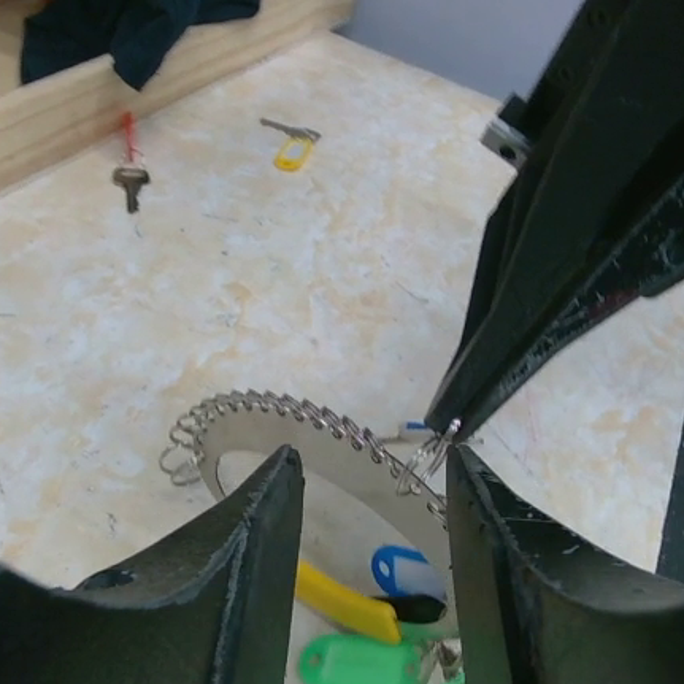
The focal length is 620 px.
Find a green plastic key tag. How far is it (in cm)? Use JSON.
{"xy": [348, 665], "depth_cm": 23.4}
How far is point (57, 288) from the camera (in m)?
0.353
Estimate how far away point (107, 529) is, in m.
0.266
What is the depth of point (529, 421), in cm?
35.6
